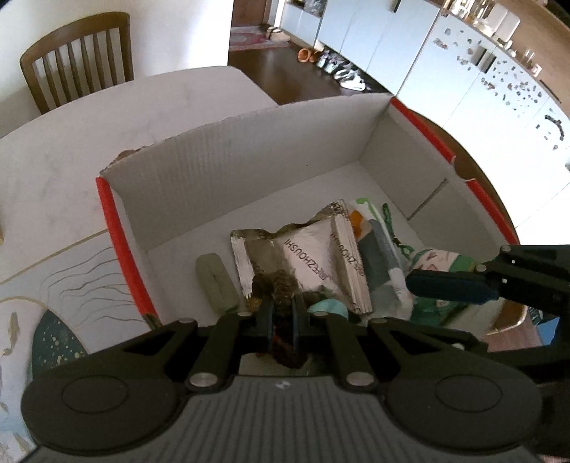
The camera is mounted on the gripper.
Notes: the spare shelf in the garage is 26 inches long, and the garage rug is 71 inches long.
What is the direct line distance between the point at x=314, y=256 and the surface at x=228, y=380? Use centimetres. 15.5 centimeters
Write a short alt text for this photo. A black gripper reaches into an open bin holding a jumble of packets and other small items on a table.
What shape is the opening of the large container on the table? Its opening is roughly rectangular.
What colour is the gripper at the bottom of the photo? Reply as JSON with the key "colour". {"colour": "black"}
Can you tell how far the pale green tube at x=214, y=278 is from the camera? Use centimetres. 21.0 centimeters
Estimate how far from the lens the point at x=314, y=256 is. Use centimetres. 20.8 centimeters
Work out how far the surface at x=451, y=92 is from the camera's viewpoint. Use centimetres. 123.4 centimeters
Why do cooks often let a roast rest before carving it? Resting helps the meat hold on to more of its juices when it is cut.
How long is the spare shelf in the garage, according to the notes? 26 inches
